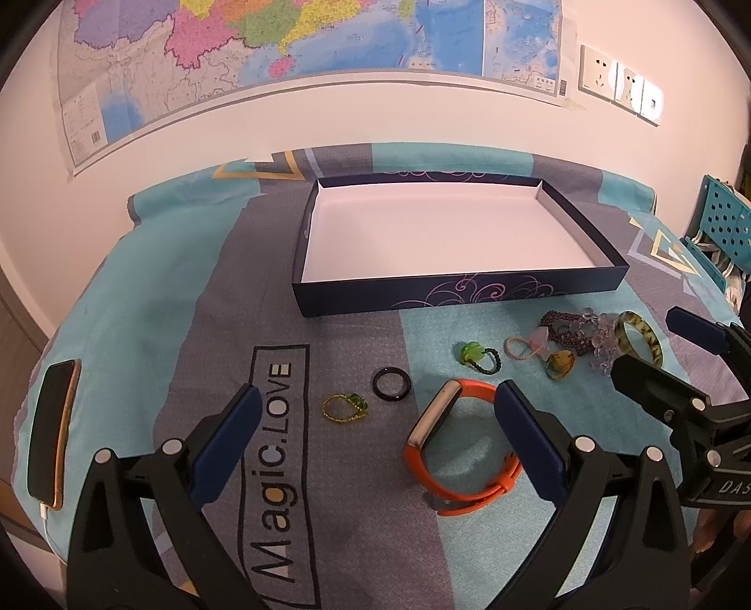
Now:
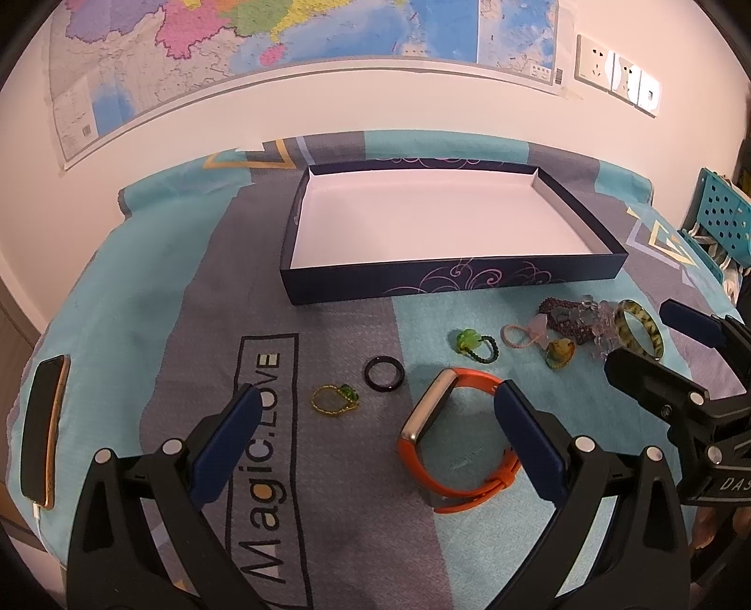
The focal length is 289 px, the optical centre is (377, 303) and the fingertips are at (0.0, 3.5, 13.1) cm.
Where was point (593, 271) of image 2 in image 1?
[595, 283]
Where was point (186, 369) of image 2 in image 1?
[198, 377]
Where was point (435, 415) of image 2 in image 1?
[439, 423]
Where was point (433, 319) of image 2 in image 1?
[438, 331]
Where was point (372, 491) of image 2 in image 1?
[379, 495]
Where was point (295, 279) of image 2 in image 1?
[306, 292]
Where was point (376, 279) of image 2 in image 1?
[384, 293]
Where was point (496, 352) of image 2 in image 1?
[499, 364]
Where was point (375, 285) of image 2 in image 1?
[383, 298]
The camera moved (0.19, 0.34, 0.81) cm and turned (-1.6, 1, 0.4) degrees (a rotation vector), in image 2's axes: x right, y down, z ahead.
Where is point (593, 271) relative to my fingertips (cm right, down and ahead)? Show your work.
Match in image 1: (595, 283)
Lens distortion: too large to triangulate
Depth ≈ 20.0 cm
Right of the camera ≈ 19.0 cm
Down from the camera ≈ -2.8 cm
Offset = (right, down, depth) - fingertips = (19.0, -2.8, 20.0) - (0.0, 3.5, 13.1) = (19.0, -6.3, 6.9) cm
Would the fingertips close on that exact spot? no
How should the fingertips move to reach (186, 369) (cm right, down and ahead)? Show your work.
Match in image 1: (198, 377)
Lens distortion: too large to triangulate
Depth ≈ 15.7 cm
Right of the camera ≈ -12.6 cm
Down from the camera ≈ 4.3 cm
Offset = (right, down, depth) - fingertips = (-12.6, 4.3, 15.7) - (0.0, 3.5, 13.1) = (-12.6, 0.8, 2.6) cm
Would the fingertips close on that exact spot? no
